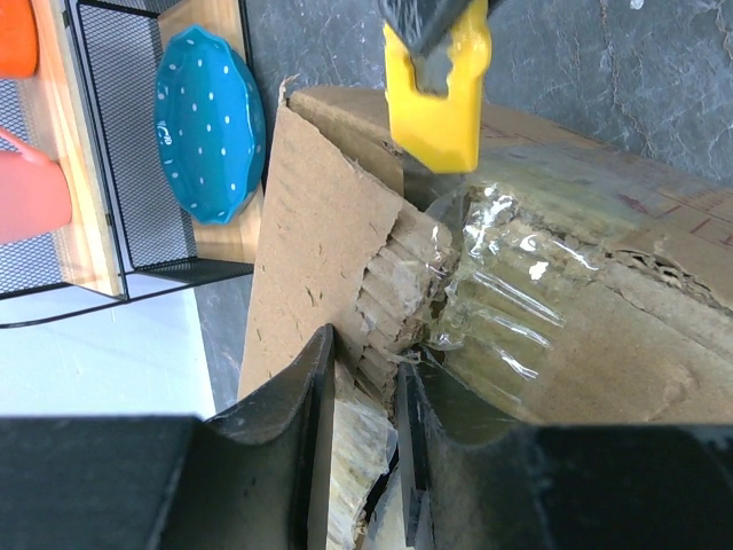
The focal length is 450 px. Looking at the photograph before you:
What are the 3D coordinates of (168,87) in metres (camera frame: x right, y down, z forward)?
(-0.231, -0.214, 0.502)

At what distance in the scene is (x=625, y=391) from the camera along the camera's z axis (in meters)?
0.097

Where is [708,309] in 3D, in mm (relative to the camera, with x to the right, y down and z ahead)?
(65, 6, 86)

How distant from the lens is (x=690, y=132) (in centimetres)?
23.0

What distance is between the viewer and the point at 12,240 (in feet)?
1.237

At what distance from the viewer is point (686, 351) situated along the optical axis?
8.9 centimetres

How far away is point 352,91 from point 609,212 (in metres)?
0.098

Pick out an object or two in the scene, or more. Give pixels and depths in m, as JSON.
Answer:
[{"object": "cutter", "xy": [439, 96], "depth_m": 0.098}]

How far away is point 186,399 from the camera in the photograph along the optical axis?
2.199ft

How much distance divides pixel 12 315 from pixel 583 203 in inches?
24.48

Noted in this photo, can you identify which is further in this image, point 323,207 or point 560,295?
point 323,207

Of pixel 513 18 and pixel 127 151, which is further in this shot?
pixel 127 151

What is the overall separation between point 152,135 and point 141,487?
0.639 meters

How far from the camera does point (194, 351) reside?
0.672m

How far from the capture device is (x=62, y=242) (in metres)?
0.441

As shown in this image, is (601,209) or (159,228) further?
(159,228)

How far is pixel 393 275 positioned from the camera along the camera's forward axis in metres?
0.120

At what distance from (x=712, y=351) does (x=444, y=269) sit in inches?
2.23
